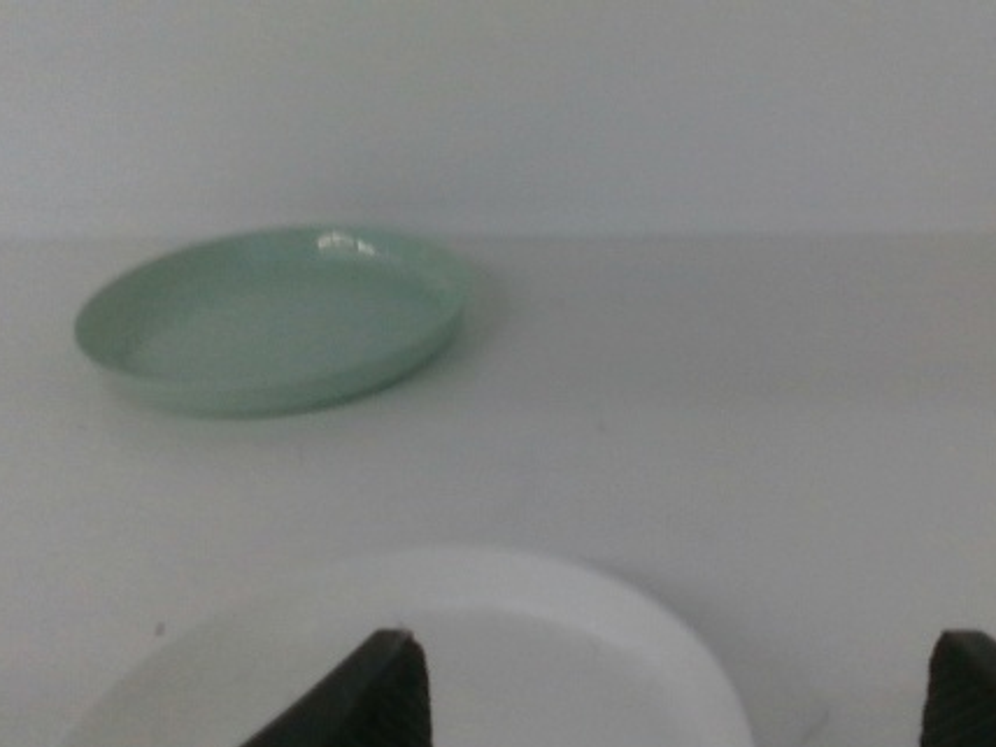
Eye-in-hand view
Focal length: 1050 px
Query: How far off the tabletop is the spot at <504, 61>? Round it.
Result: Its height is 11 centimetres.
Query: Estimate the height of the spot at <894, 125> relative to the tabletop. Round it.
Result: Its height is 7 centimetres.
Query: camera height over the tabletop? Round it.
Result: It's 23 centimetres up.
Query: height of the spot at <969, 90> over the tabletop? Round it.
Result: It's 8 centimetres up.
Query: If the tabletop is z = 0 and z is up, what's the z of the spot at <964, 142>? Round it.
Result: It's 5 centimetres up.
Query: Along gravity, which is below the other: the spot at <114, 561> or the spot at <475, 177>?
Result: The spot at <114, 561> is lower.
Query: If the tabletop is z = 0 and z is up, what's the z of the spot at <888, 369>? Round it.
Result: It's 0 centimetres up.
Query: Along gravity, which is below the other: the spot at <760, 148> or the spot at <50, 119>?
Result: The spot at <760, 148> is lower.
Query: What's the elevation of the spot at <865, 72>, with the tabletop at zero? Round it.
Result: Its height is 9 centimetres.
